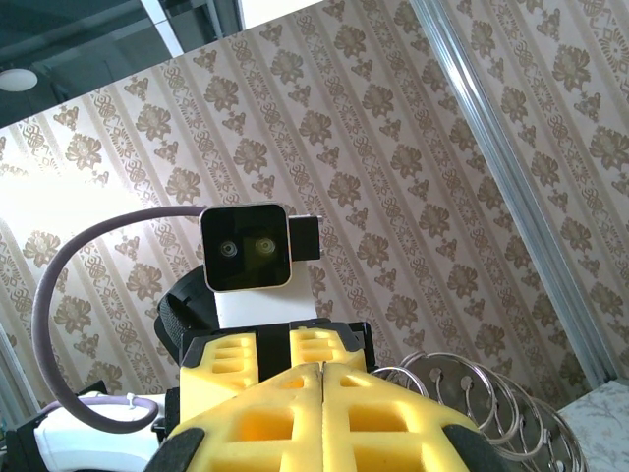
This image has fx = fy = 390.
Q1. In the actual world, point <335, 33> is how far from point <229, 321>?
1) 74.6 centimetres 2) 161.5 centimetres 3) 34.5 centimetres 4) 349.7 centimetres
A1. 1) 74.6 centimetres

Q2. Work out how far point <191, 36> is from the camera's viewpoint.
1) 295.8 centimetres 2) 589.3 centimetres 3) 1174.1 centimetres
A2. 1) 295.8 centimetres

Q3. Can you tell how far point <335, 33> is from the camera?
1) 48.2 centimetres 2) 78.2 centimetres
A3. 2) 78.2 centimetres

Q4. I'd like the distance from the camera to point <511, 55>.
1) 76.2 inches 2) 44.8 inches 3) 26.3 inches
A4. 3) 26.3 inches

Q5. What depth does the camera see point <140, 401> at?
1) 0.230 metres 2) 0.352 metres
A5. 2) 0.352 metres

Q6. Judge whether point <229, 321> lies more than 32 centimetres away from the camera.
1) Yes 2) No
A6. 2) No

